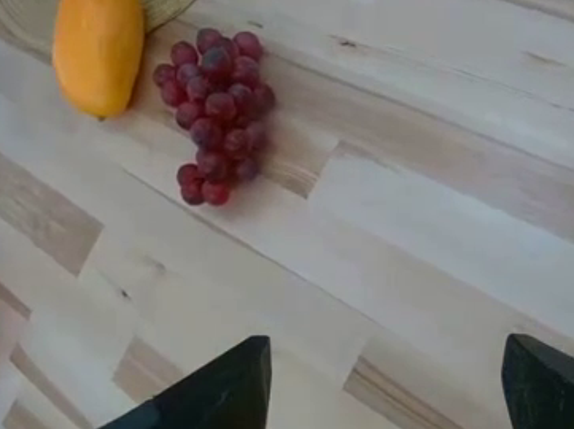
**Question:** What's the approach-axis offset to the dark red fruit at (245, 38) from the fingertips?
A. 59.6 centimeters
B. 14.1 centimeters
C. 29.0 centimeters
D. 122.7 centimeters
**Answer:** C.

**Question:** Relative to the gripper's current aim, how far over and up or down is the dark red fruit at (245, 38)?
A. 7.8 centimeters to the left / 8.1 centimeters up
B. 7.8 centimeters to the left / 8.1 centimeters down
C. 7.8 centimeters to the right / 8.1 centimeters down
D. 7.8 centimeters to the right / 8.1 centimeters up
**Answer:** A.

